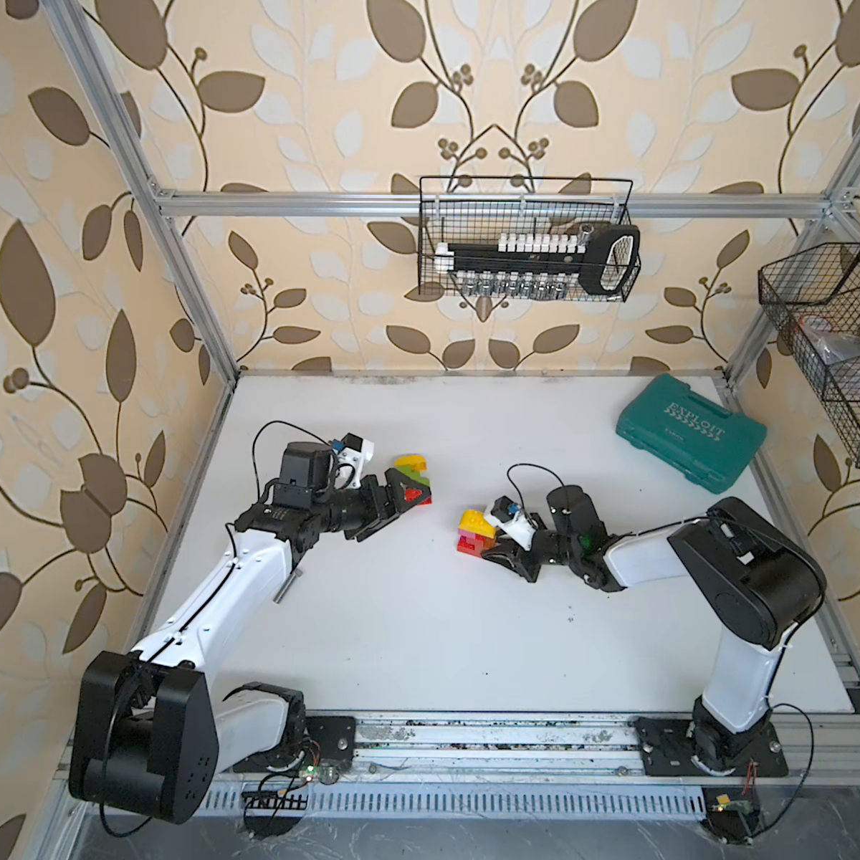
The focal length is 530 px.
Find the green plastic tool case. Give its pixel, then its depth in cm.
(709, 443), 105.0 cm
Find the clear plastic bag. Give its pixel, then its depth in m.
(830, 345), 0.739 m
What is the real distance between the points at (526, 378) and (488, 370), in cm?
9.3
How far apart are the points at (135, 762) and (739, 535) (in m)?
0.604
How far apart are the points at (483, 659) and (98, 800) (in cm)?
55.3
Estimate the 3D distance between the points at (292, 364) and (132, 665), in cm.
90.9
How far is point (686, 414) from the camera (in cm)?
108.6
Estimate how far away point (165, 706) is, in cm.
40.4
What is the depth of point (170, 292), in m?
1.048
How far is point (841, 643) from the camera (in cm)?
89.4
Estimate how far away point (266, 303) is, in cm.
112.2
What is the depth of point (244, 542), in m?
0.568
